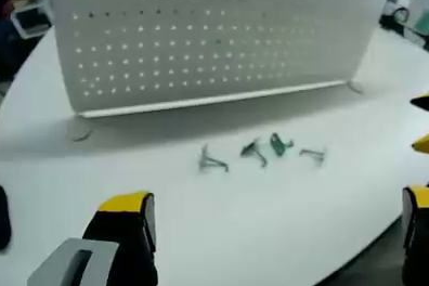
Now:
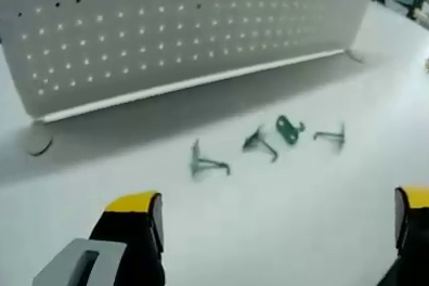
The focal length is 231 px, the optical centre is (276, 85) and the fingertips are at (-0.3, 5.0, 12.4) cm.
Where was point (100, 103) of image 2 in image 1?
[133, 108]
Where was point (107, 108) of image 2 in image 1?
[138, 113]
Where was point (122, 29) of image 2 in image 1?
[156, 51]
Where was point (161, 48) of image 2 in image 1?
[186, 70]
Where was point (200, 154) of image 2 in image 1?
[208, 154]
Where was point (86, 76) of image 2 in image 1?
[124, 85]
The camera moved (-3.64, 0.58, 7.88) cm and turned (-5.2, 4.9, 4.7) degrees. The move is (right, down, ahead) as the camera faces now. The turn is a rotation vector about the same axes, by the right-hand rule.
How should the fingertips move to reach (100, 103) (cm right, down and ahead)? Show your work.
Match in image 1: (133, 108)
Lens distortion: too large to triangulate
Depth by eye ≈ 24.7 cm
Right of the camera ≈ -24.0 cm
Down from the camera ≈ 2.5 cm
Offset = (right, down, depth) − fingertips = (-24.0, 2.5, 24.7) − (-0.3, 5.0, 12.4) = (-23.7, -2.5, 12.3) cm
Would closing now pinch that exact spot? no
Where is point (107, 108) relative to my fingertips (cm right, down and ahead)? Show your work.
Match in image 1: (138, 113)
Lens distortion: too large to triangulate
Depth by eye ≈ 25.3 cm
Right of the camera ≈ -23.0 cm
Down from the camera ≈ 3.3 cm
Offset = (right, down, depth) − fingertips = (-23.0, 3.3, 25.3) − (-0.3, 5.0, 12.4) = (-22.7, -1.7, 12.9) cm
Would closing now pinch that exact spot? no
